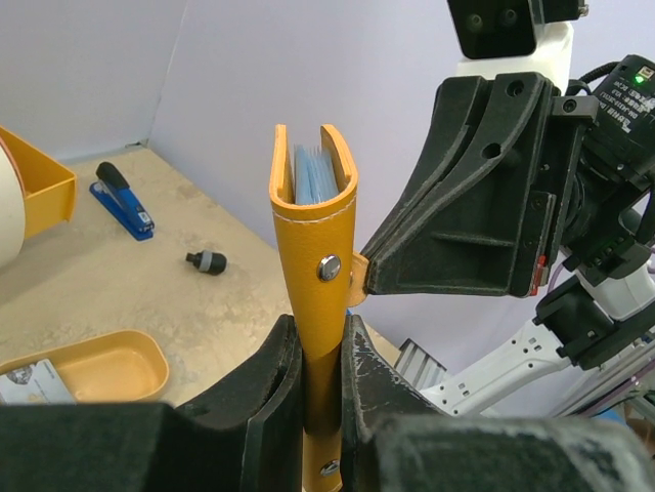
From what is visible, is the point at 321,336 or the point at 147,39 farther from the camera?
the point at 147,39

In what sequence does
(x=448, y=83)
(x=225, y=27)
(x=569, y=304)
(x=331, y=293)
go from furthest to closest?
(x=225, y=27) → (x=569, y=304) → (x=448, y=83) → (x=331, y=293)

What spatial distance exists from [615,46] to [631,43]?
0.020 metres

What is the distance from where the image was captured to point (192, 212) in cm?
89.7

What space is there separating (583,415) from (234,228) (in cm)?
73.9

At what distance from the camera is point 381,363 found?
96 millimetres

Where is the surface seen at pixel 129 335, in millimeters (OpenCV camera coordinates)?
(-267, 121, 604)

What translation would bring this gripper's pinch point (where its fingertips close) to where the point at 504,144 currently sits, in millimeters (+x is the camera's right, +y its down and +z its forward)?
(73, -69, 31)

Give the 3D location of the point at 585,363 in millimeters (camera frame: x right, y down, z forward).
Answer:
(297, 135, 486)

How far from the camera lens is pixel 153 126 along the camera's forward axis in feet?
3.290

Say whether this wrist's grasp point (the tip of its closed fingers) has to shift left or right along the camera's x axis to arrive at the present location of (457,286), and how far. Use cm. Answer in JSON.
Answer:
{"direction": "right", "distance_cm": 5.7}

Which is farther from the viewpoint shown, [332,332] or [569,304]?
[569,304]

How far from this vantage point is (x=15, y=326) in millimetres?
575

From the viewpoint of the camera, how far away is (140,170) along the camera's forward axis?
36.32 inches

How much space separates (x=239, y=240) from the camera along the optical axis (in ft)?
2.962

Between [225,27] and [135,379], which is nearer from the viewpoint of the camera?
[135,379]

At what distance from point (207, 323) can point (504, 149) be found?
619mm

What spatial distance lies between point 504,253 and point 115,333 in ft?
1.780

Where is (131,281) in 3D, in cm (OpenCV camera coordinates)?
(-30.8, 5.6, 70.8)

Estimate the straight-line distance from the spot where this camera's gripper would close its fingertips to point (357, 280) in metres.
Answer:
0.022

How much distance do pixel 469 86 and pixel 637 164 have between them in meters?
0.117

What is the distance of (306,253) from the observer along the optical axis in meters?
0.099

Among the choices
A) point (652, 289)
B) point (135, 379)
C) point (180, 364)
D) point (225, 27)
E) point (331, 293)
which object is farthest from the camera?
point (225, 27)

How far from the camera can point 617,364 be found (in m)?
0.684

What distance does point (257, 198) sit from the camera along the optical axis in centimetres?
94.2

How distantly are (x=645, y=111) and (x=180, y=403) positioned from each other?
0.596 meters

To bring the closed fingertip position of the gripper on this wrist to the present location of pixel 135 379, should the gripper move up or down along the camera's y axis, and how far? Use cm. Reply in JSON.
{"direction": "down", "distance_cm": 15.0}
